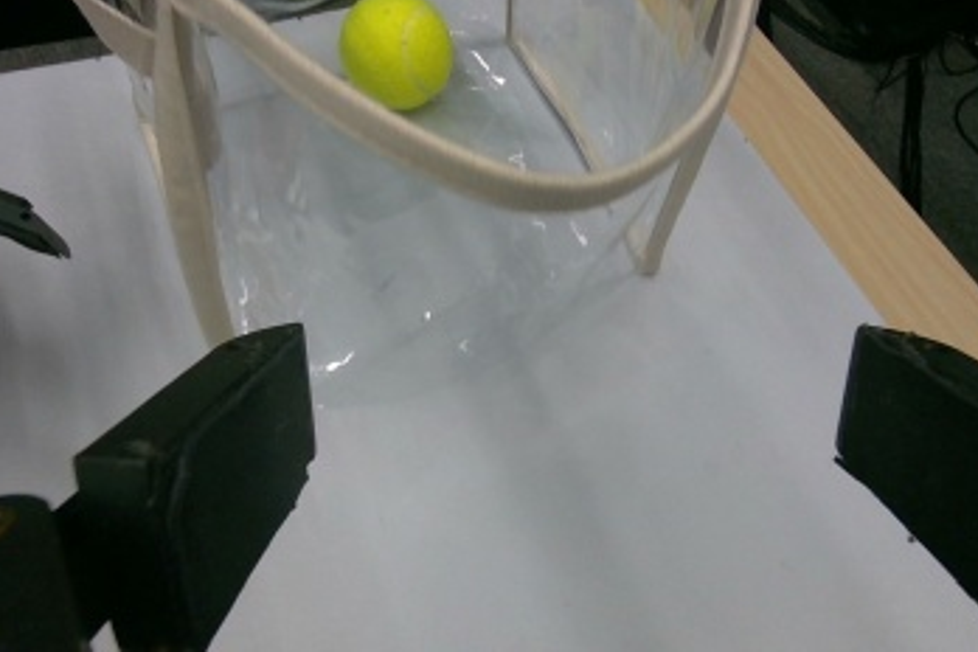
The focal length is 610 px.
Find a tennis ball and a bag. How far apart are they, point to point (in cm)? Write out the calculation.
Tennis ball: pixel (394, 37), depth ~ 33.9 cm
Bag: pixel (420, 229), depth ~ 35.1 cm
Gap across the image ~ 10.6 cm
Depth gap = 35.1 - 33.9 = 1.2 cm
Total distance = sqrt(gap across the image**2 + depth gap**2) = sqrt(10.6**2 + 1.2**2) = 10.7 cm
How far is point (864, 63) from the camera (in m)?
1.477
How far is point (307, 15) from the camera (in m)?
0.375
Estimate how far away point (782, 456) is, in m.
0.312
